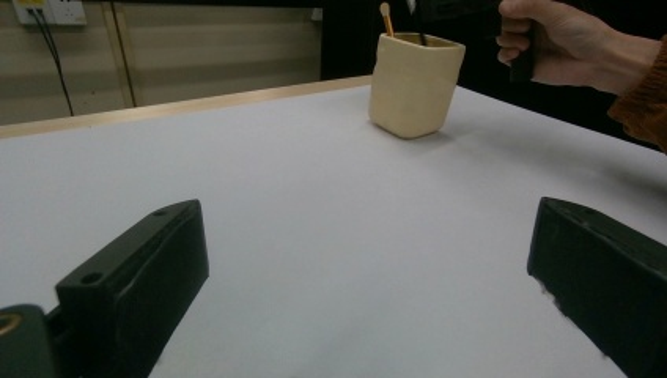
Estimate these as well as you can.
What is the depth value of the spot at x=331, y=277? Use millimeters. 225 mm
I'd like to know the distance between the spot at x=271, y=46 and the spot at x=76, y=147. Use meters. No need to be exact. 1.44 m
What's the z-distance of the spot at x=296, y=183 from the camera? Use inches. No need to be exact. 12 in
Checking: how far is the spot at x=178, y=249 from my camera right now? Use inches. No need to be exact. 3 in
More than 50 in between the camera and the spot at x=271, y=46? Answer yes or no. yes
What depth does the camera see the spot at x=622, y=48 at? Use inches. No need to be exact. 13 in
